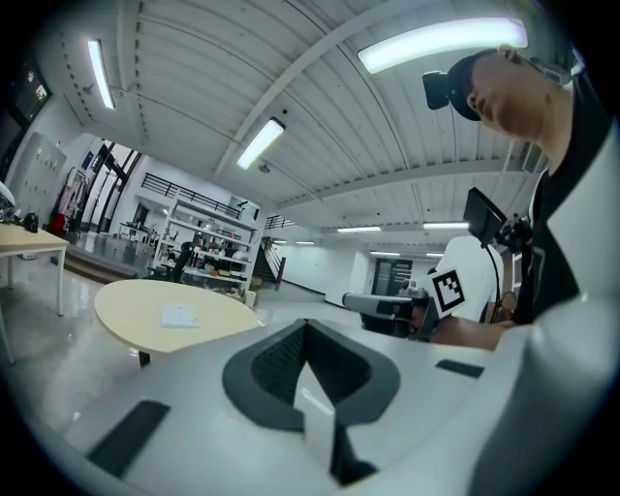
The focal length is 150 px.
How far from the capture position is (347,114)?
1.26m

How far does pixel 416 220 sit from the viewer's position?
3.08 metres

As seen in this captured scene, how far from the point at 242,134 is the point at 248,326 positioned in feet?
7.20

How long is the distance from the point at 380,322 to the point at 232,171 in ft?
12.05

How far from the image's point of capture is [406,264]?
5.11m

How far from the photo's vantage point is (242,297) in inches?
107.99

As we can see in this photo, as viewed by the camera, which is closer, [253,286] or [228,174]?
[228,174]

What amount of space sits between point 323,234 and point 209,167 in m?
3.90

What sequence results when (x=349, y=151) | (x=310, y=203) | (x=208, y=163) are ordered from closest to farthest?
(x=349, y=151)
(x=208, y=163)
(x=310, y=203)

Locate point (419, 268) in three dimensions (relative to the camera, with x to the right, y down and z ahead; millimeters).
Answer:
(4337, 806, 4799)

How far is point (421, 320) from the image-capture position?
16.1 cm

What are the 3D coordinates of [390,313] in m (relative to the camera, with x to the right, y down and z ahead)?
(0.115, 0.091, 0.176)

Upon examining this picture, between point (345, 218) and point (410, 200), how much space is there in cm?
188.1

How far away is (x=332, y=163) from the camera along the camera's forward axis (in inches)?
82.99

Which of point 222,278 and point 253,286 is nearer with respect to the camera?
point 222,278

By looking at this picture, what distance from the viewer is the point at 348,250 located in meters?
5.12

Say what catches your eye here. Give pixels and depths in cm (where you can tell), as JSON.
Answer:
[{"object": "book", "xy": [178, 315], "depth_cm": 56.0}, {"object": "table", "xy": [127, 296]}]

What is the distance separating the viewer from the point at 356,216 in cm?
381.0
